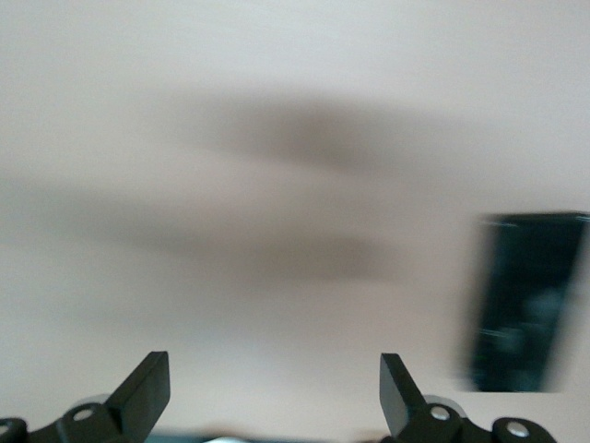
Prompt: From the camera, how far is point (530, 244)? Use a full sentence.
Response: The estimated depth of point (530, 244) from the camera is 0.25 m.

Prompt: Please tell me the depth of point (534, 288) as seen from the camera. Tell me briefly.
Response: Measured from the camera, point (534, 288) is 0.27 m away.

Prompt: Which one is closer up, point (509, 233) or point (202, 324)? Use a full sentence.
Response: Of point (509, 233) and point (202, 324), nearest the camera position is point (509, 233).

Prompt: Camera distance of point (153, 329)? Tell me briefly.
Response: Measured from the camera, point (153, 329) is 0.30 m away.

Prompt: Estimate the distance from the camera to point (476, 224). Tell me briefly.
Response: The depth at point (476, 224) is 0.25 m.

